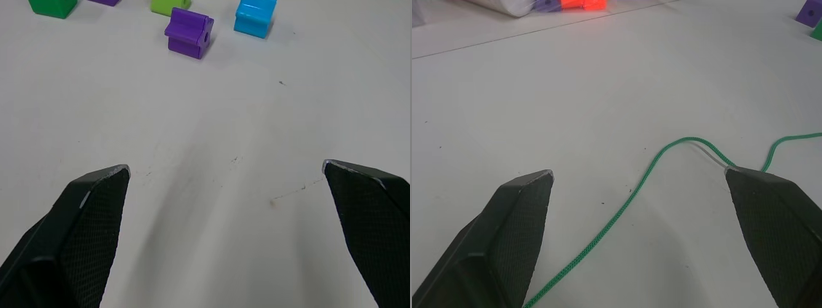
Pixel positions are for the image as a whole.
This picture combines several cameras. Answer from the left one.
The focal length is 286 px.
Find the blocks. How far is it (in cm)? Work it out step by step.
Position in the image: (189, 30)
Opposite edges: (182, 54), (194, 12)
Span in the image = √((194 − 182)² + (54 − 12)²) = 44 px
Actual span ≈ 3.5 cm
Distance from the camera = focal length × actual span / span in the image = 286 × 3.5 / 44 = 22.8 cm
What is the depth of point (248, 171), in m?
0.187
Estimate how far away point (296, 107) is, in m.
0.225
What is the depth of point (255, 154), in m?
0.194
